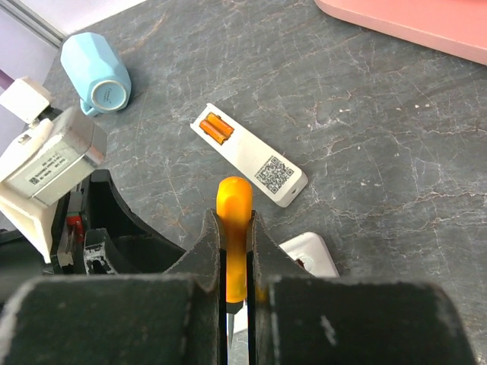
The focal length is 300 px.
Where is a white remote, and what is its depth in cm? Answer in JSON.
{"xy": [281, 180], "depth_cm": 25.1}
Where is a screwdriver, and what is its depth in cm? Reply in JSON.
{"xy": [233, 197], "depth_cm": 12.6}
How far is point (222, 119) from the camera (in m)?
0.313
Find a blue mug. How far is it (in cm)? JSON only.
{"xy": [97, 72], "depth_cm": 39.2}
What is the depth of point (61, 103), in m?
0.563
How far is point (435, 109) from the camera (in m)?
0.231
